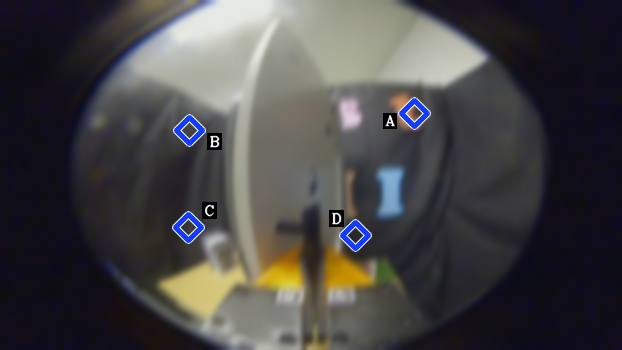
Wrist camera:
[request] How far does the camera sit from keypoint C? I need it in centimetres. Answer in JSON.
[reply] {"result_cm": 73.2}
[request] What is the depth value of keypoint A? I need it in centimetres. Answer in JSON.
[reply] {"result_cm": 70.3}
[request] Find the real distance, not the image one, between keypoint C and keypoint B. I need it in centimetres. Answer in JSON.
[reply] {"result_cm": 74.0}
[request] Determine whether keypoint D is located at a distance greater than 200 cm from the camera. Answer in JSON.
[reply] {"result": false}
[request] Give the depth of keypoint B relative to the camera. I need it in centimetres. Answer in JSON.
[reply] {"result_cm": 77.9}
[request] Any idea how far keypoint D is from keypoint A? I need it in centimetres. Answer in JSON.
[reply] {"result_cm": 88.2}
